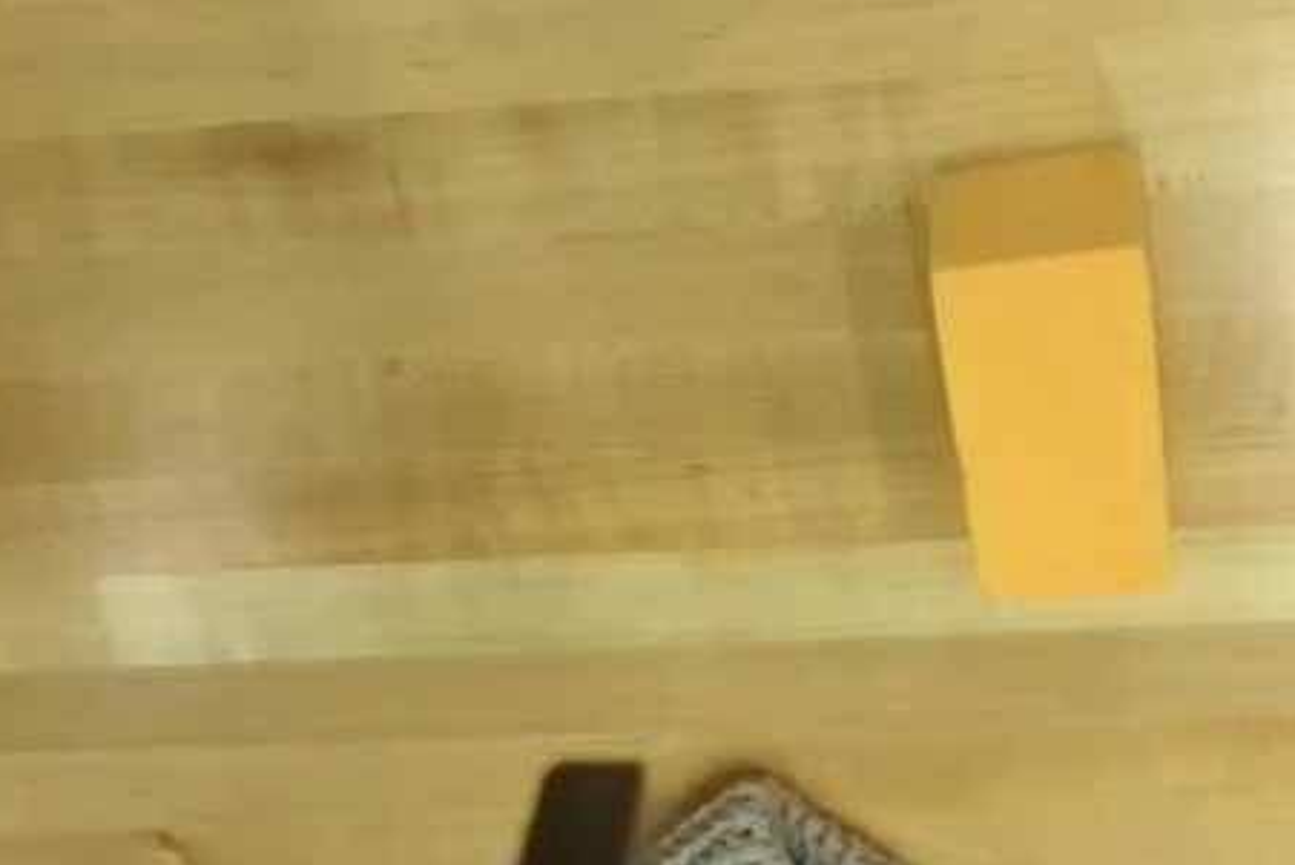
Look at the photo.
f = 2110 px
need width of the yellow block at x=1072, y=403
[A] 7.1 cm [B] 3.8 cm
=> B
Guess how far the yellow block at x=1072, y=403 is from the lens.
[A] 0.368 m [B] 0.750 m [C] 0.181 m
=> A
